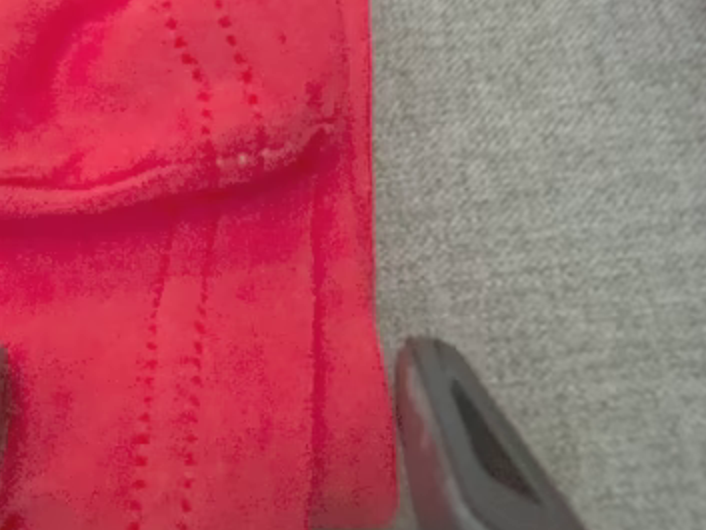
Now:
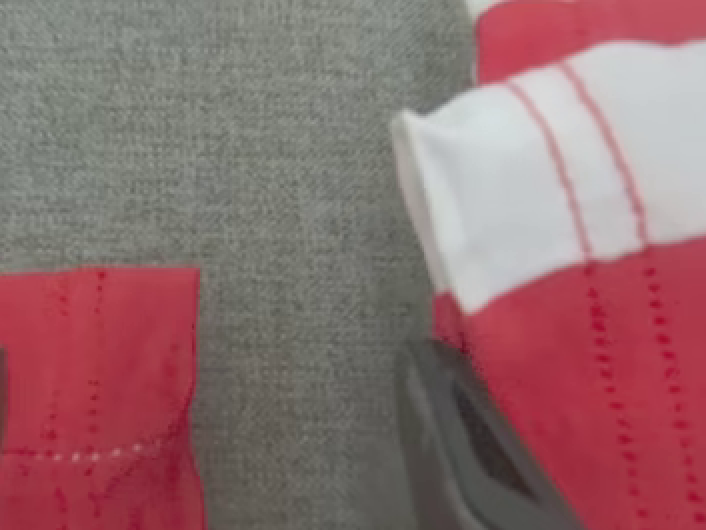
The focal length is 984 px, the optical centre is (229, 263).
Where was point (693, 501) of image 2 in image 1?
out of view
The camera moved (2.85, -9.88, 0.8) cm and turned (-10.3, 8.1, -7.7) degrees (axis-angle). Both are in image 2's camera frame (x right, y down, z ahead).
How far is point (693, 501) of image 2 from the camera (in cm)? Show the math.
Match in image 1: out of view, so can't triangulate
Estimated depth ≈ 9.0 cm
